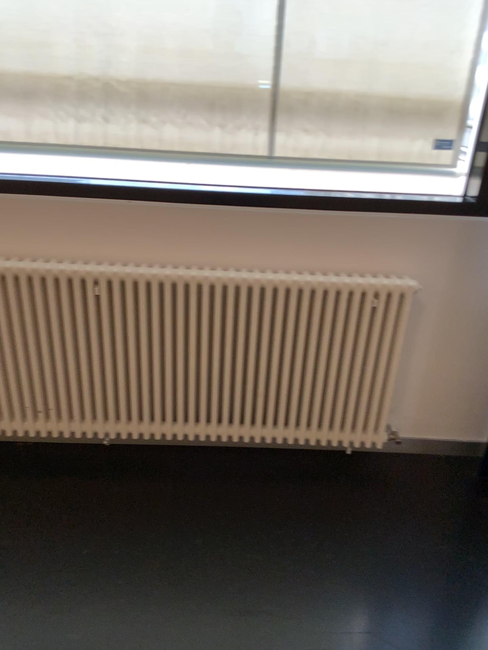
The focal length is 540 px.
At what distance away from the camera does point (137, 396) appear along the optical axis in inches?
85.4

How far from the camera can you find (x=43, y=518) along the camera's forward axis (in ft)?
6.37

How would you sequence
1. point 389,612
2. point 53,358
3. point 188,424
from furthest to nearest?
1. point 188,424
2. point 53,358
3. point 389,612

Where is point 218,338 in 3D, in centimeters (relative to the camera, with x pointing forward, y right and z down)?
(212, -10, 8)

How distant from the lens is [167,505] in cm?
204

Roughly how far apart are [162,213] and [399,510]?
1.45 meters

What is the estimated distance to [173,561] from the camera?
181 cm

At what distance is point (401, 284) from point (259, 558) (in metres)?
1.12

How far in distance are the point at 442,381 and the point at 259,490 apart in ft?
2.97

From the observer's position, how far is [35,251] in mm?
1939

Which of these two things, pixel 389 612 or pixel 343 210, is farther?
pixel 343 210

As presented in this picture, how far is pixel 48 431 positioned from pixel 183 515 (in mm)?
662

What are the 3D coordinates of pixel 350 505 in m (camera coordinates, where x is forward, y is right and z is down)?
(2.10, 0.42, 0.73)

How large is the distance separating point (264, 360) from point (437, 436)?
914 mm

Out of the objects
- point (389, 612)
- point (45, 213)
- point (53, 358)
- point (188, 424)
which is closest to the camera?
point (389, 612)

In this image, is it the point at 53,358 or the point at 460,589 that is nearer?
the point at 460,589

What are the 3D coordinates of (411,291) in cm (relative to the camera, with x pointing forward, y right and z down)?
(211, 66, -10)

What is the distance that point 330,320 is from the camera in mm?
2098

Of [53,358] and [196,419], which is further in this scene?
[196,419]

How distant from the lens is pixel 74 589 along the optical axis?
169 centimetres

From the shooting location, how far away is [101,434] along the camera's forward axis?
222cm

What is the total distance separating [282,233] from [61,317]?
88 centimetres

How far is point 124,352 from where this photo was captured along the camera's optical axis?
2.10m
